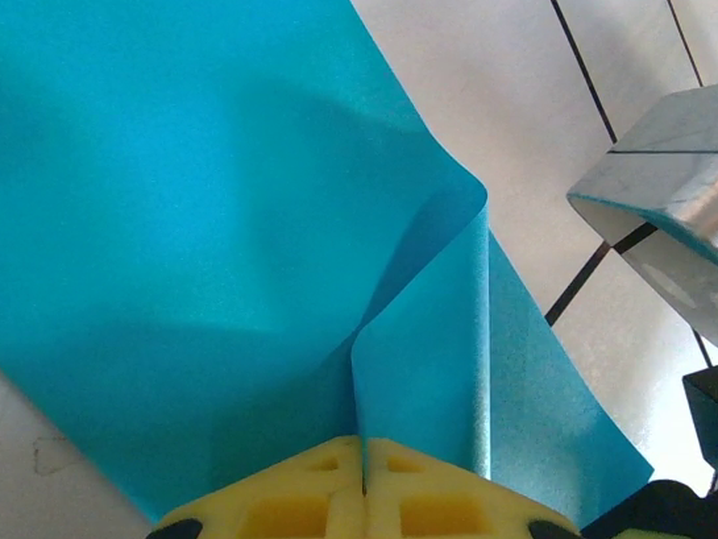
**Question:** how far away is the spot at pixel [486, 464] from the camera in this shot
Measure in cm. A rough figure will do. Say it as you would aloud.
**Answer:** twelve centimetres

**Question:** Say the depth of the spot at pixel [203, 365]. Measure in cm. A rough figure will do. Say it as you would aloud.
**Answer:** eight centimetres

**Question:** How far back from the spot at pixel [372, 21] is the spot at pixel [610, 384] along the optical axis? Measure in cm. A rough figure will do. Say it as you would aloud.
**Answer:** four centimetres

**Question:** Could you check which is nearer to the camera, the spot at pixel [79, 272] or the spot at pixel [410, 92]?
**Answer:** the spot at pixel [79, 272]

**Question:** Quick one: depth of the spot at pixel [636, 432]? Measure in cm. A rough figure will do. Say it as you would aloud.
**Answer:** sixteen centimetres

